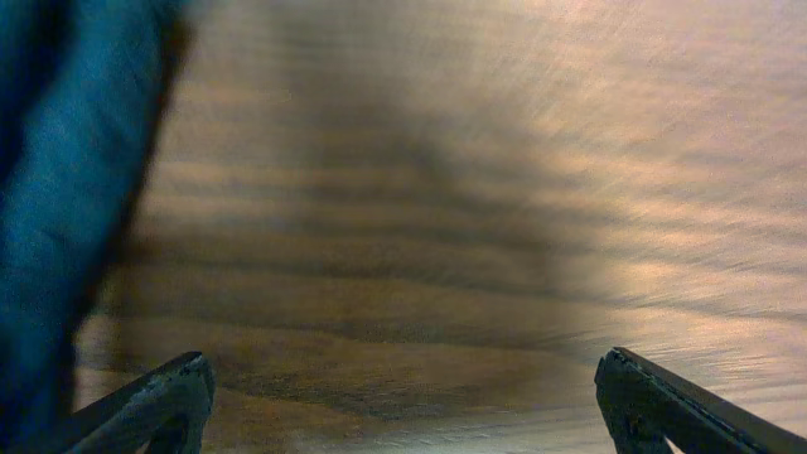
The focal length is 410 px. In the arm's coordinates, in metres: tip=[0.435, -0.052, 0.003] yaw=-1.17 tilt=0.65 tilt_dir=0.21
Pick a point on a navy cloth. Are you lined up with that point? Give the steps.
Navy cloth: at (80, 44)
Spot straight below the gripper: (394, 363)
Gap right in the image ~ -0.086 m
Gap up in the image ~ 0.083 m
Image right, in the arm's axes = (cos(yaw), sin(yaw)) = (cos(-1.17), sin(-1.17)) = (0.390, -0.921)
Image up, in the arm's axes = (-sin(yaw), cos(yaw)) = (0.921, 0.390)
Move = gap right * image right + gap up * image up = -0.086 * (0.390, -0.921) + 0.083 * (0.921, 0.390) = (0.043, 0.112) m
Goal = tip + move = (0.435, -0.052) + (0.043, 0.112) = (0.478, 0.060) m
Distance to move = sqrt(0.043**2 + 0.112**2) = 0.120 m
Lined up (within 0.02 m)? 0.120 >= 0.02, so no
